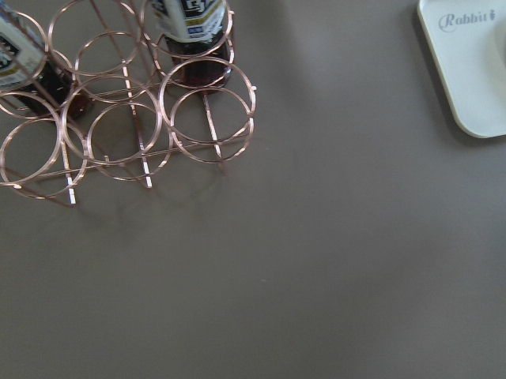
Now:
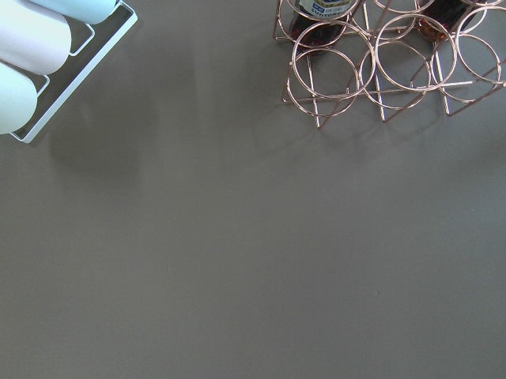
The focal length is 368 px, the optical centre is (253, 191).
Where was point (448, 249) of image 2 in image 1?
[235, 329]
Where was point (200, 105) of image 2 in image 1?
out of view
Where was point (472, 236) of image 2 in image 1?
[262, 310]
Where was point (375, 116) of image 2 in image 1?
[142, 184]
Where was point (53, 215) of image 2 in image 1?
out of view
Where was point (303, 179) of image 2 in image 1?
[58, 268]
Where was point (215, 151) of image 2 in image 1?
out of view
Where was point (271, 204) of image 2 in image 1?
[20, 303]
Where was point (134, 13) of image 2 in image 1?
out of view
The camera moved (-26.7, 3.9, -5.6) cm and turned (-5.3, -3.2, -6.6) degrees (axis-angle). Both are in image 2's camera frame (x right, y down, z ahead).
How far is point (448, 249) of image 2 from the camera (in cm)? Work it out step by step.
In image 1: (235, 329)
Lens distortion: small
With the camera's turn undone = (235, 329) rotated by (5.3, 3.2, 6.6) degrees = (242, 289)
Shift in x = 242 − 448 = -206 px
Pixels from centre = 242 − 253 = -11 px
Depth = (focal length × move right − pixels from centre × move ahead) / shift = (368 × (-26.7) − (-11) × (-5.6)) / (-206) = (-9825.6 − 61.6) / (-206) = -9887.2 / (-206) = 48.0 cm
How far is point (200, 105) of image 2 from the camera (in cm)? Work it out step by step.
In image 1: out of view, so can't triangulate
Depth ≈ 49.2 cm
